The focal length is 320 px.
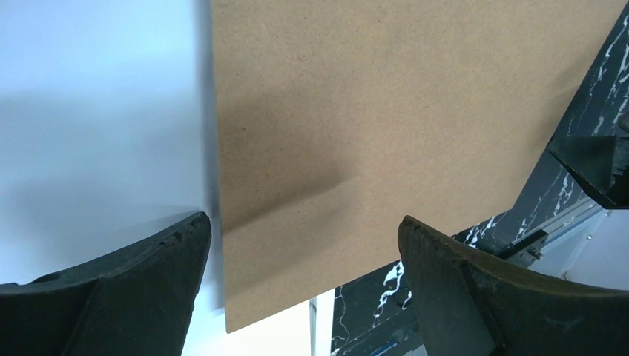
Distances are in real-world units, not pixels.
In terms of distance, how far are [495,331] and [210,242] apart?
0.116 metres

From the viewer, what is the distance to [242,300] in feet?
0.612

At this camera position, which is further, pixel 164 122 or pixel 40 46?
pixel 164 122

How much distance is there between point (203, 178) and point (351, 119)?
76mm

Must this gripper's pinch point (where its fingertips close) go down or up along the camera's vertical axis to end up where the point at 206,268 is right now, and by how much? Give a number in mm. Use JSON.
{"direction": "down", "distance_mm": 29}

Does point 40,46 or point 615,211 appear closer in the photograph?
point 40,46

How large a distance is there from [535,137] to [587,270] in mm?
503

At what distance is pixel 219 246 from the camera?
16.5 centimetres

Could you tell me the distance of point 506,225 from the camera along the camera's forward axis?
354 millimetres

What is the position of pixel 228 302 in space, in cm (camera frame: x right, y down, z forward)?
(-4.6, 6.9, 18.1)

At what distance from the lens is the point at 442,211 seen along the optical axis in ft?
0.838

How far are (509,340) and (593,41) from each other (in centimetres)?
27.4

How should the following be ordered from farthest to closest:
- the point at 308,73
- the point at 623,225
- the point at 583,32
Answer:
the point at 623,225 > the point at 583,32 > the point at 308,73

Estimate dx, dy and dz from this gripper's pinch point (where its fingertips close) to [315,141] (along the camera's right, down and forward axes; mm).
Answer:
(6, -37, 3)

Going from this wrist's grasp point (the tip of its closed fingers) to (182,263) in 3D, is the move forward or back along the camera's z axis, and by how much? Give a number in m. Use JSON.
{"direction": "back", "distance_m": 0.034}

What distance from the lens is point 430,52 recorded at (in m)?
0.160

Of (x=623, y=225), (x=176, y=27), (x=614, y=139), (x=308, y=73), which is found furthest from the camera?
(x=623, y=225)

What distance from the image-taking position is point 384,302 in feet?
1.019

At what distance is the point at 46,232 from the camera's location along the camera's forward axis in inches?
4.89

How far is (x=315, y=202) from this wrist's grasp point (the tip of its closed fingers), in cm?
2.7

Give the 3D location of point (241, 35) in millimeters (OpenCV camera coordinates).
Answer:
(-24, -51, 113)

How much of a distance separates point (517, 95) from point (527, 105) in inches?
0.92

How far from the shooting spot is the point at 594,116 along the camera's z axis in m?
0.310

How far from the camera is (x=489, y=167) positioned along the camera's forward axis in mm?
258

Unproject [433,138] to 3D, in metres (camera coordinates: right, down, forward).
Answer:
(0.078, -0.027, 0.199)

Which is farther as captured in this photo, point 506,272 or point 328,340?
point 328,340
